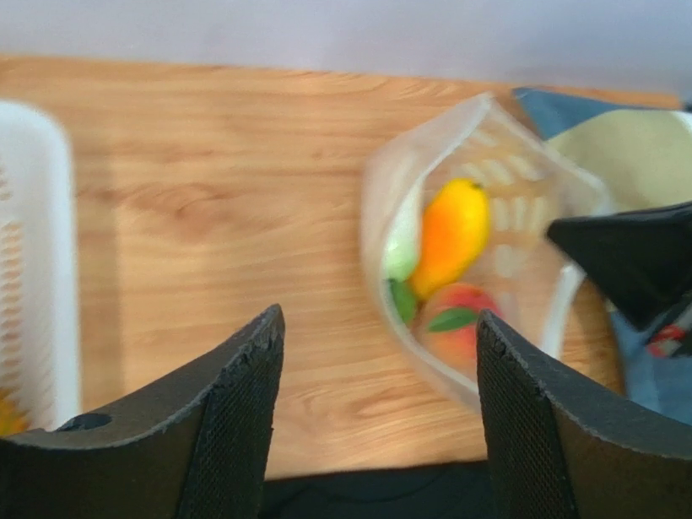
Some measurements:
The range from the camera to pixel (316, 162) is 54.3cm.
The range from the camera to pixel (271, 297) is 49.0cm.
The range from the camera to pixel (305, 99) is 56.0cm.
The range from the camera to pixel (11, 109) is 36.6cm.
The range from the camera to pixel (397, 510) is 45.7cm.
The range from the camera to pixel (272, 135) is 53.7cm.
